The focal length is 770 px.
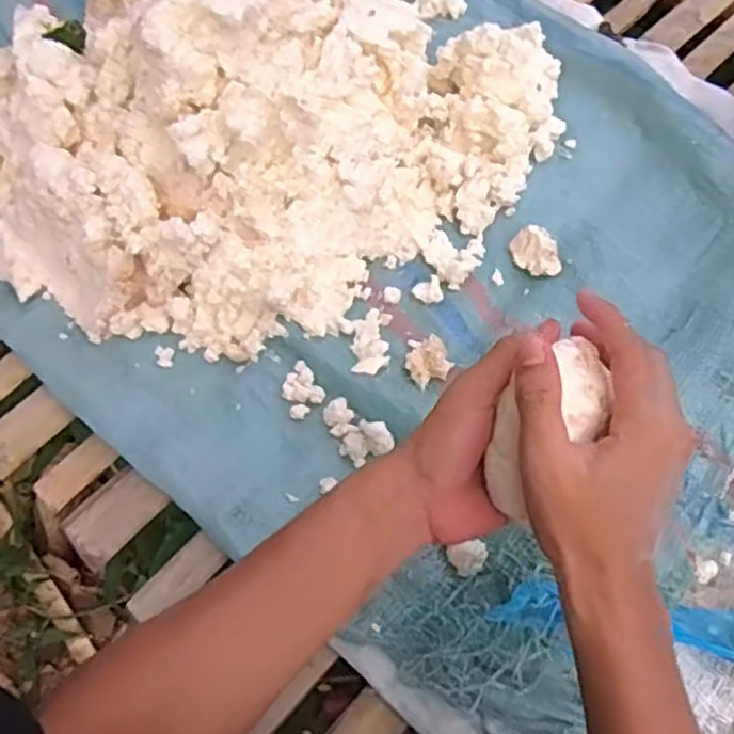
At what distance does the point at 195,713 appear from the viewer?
0.39 metres

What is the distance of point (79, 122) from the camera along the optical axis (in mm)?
724

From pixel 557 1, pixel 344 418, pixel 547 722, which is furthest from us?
pixel 557 1

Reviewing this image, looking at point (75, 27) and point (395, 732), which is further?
point (75, 27)

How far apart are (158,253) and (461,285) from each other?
277 mm

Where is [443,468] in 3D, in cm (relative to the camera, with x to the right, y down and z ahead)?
(4.3, 5.6, 42.7)

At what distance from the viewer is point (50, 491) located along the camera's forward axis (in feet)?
2.18

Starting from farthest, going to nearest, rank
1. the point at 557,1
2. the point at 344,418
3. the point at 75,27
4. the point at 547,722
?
the point at 557,1, the point at 75,27, the point at 344,418, the point at 547,722

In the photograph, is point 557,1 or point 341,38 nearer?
point 341,38

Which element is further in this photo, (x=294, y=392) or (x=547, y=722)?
(x=294, y=392)

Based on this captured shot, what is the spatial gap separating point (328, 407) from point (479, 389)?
0.853 feet

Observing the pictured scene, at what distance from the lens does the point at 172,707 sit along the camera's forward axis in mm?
390

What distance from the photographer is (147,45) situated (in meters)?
0.65

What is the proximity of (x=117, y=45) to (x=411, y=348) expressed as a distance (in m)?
0.38

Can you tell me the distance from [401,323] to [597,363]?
314 mm

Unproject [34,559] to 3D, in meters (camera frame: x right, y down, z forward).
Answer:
(-0.617, 0.358, 1.455)

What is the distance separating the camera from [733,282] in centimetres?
67.9

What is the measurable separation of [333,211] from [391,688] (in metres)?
0.41

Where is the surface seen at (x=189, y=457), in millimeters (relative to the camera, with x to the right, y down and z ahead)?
(-145, 74, 637)

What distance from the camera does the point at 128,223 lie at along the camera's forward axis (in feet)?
2.20

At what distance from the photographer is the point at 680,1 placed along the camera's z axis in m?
0.94

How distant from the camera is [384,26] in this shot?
0.71 meters

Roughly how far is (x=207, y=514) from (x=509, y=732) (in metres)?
0.27
